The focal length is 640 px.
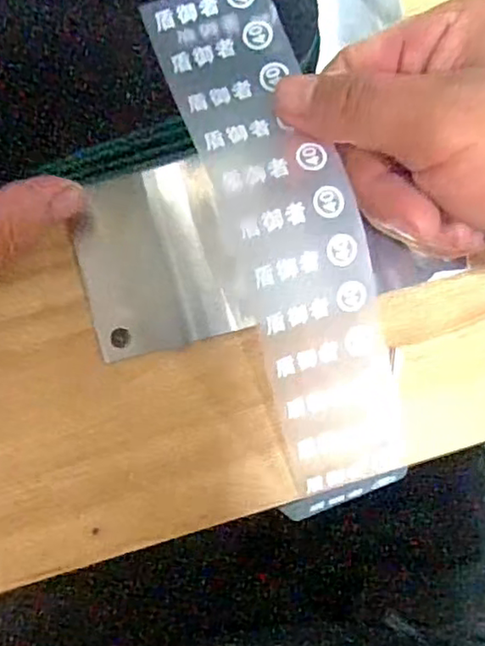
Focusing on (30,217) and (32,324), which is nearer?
(30,217)

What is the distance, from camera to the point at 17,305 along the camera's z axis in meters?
0.233

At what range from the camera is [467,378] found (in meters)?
0.254

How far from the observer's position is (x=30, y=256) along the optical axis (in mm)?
233

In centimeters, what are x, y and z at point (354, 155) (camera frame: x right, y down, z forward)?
(3.8, -5.6, 21.9)

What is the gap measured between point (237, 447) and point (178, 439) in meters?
0.022

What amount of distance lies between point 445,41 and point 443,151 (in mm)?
39

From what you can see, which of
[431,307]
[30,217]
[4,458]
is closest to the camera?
[30,217]

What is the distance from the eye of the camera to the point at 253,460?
0.238 m

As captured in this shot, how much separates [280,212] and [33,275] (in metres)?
0.093

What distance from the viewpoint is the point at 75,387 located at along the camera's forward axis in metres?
0.233

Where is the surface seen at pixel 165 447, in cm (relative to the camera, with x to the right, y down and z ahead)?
(-2.9, 4.6, 23.5)

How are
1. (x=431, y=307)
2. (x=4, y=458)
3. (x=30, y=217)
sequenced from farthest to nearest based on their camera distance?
1. (x=431, y=307)
2. (x=4, y=458)
3. (x=30, y=217)

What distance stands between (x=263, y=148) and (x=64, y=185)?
0.218 ft

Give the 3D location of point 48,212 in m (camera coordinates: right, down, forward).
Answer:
(-0.063, -0.036, 0.211)

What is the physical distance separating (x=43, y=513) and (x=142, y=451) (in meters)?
0.041

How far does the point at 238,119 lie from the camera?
8.67 inches

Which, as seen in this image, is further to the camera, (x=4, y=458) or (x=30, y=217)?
(x=4, y=458)

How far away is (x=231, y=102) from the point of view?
0.223m

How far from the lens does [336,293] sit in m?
0.219

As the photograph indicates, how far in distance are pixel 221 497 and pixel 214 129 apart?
0.130 metres

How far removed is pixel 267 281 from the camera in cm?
21.1

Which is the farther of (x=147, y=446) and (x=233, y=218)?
(x=147, y=446)
